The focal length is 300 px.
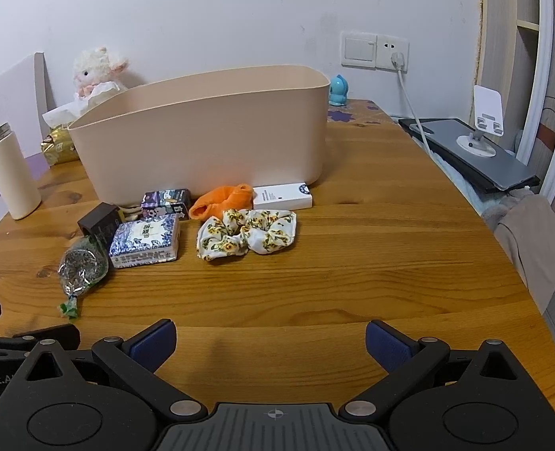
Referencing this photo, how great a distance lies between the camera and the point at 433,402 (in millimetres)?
51

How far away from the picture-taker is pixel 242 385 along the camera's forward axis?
0.161 meters

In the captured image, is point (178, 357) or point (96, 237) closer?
point (178, 357)

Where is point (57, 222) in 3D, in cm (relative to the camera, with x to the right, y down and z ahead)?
(-30.0, -1.2, 32.3)

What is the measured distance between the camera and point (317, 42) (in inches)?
23.39

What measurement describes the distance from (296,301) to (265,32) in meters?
0.624

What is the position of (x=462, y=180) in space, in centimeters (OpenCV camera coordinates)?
(35.5, -9.5, 48.8)

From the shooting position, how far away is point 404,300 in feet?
0.673

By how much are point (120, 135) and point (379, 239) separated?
0.880 ft

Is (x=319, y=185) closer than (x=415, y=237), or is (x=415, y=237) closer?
(x=415, y=237)

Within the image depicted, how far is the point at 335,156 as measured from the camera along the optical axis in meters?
0.403

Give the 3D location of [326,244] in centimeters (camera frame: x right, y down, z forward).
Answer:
(4.4, 1.7, 26.0)

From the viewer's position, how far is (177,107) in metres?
0.242

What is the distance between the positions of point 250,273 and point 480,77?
81.4 cm

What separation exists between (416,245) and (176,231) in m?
0.223

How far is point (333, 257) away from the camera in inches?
9.72

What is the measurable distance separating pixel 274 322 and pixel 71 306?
17.5 cm

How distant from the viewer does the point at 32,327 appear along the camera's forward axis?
0.626 ft

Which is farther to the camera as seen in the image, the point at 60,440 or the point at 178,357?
the point at 178,357

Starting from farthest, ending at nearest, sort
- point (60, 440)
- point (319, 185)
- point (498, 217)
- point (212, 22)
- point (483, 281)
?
point (212, 22), point (498, 217), point (319, 185), point (483, 281), point (60, 440)

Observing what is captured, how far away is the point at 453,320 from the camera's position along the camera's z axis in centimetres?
18.5

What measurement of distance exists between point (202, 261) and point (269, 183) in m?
0.112

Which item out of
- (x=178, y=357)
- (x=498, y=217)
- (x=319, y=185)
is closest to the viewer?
(x=178, y=357)
